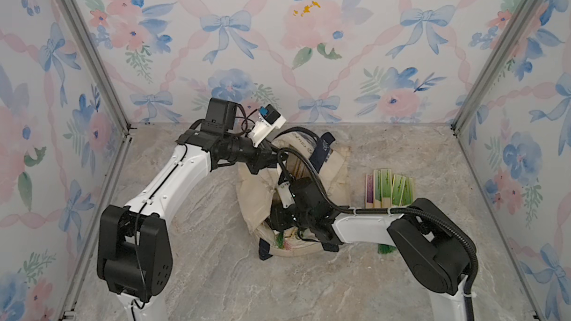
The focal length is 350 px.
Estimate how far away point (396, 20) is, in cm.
98.1
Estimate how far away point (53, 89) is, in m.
0.885
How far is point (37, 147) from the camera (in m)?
0.813
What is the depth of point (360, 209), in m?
0.689
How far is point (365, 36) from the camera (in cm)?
102.1
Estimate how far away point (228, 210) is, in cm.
102.4
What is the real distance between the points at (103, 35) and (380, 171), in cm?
92.0
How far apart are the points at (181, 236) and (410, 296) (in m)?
0.616
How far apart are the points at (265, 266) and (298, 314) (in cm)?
14.3
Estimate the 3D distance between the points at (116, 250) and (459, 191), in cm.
97.9
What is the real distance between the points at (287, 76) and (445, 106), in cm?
56.4
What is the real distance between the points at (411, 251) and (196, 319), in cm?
54.5
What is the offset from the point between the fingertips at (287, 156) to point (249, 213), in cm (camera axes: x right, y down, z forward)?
-9.6, 14.6, 6.2
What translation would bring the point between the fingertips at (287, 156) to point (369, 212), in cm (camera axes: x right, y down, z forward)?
14.8, 10.8, -17.8
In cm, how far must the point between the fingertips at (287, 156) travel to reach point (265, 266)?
29.7
